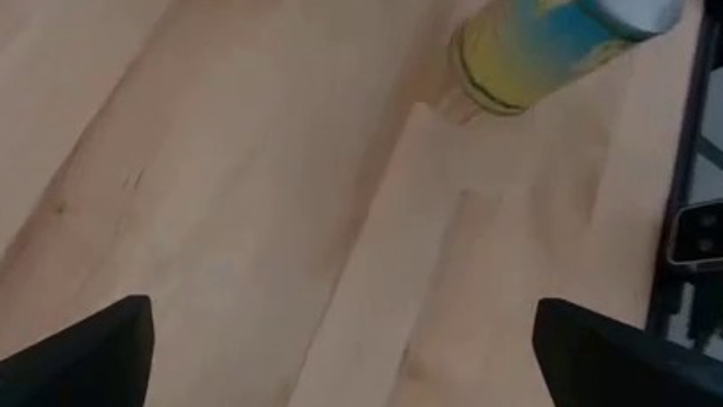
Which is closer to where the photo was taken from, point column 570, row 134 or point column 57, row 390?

Point column 57, row 390

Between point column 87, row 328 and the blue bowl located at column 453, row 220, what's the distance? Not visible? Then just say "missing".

missing

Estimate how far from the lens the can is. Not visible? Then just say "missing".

Approximately 289 millimetres

